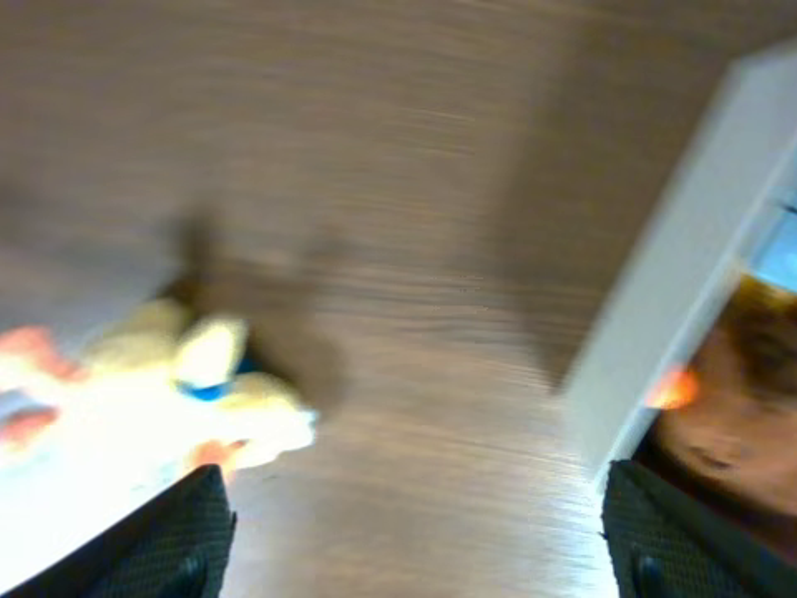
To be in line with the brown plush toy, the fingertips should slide 0.148 m to the right.
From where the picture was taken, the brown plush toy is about 0.215 m away.
